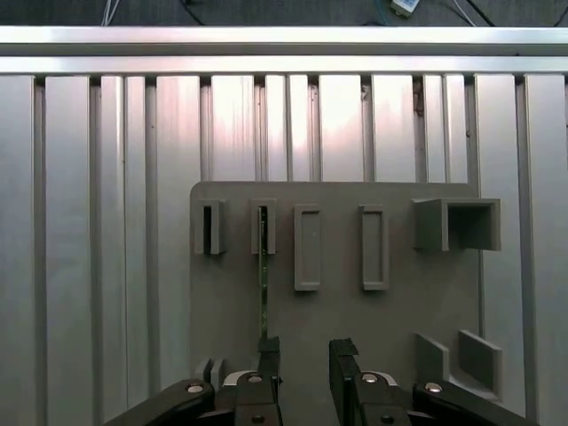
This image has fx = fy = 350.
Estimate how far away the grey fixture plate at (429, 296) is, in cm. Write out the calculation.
True span ≈ 20.6 cm
Opposite edges: (190, 303), (477, 304)
Apparent span = √((477 - 190)² + (304 - 303)²) = 287 px
Distance from the camera = focal length · true span / apparent span = 350 · 20.6 / 287 = 25.1 cm
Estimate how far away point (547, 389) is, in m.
0.259
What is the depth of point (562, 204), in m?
0.264
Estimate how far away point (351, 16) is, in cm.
111.0
